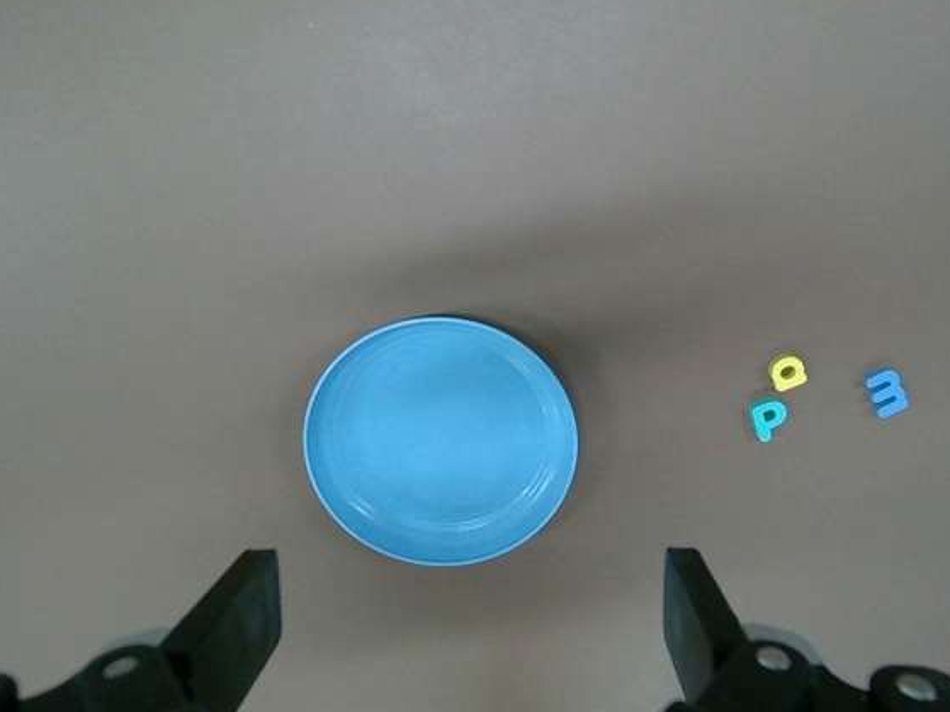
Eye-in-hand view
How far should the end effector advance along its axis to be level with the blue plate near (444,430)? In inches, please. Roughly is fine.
Approximately 13 inches.
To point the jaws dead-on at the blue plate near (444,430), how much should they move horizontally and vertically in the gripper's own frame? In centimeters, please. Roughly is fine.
It's 4 centimeters to the left and 5 centimeters down in the gripper's frame.
